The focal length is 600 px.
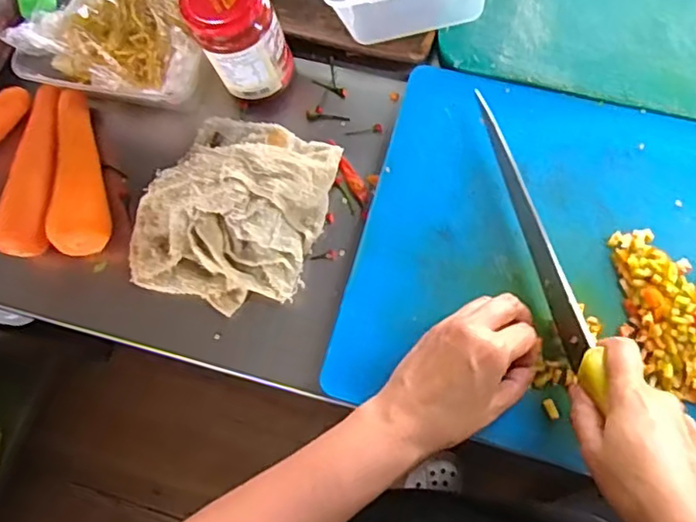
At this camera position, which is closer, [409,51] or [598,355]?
[598,355]

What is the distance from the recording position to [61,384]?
4.111 ft

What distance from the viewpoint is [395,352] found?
481 mm

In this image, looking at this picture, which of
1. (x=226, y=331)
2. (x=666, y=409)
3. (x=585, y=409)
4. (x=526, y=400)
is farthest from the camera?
(x=226, y=331)

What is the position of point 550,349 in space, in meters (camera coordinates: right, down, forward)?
(0.159, 0.067, 0.469)

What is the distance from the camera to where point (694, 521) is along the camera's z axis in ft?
1.058

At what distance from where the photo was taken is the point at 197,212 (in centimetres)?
51.4

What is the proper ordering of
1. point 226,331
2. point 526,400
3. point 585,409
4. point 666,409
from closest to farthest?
point 666,409 < point 585,409 < point 526,400 < point 226,331

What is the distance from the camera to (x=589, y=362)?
407mm

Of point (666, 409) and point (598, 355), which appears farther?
point (598, 355)

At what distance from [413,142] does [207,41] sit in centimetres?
18.9

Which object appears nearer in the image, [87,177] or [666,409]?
[666,409]

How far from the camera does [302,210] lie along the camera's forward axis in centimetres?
51.5

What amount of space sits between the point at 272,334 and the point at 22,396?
0.836 m

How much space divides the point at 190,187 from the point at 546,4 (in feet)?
1.192

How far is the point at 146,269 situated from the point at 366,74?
10.43 inches

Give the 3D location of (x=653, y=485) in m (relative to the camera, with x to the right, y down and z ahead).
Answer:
(0.171, 0.123, 0.337)

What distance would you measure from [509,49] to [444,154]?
4.65 inches

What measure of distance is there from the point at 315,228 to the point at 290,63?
0.533ft

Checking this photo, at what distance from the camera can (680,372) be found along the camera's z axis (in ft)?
1.449

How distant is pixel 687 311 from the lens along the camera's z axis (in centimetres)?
44.6

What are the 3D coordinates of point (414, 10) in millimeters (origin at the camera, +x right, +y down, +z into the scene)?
(63, -235, 540)

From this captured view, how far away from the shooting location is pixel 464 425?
15.73 inches
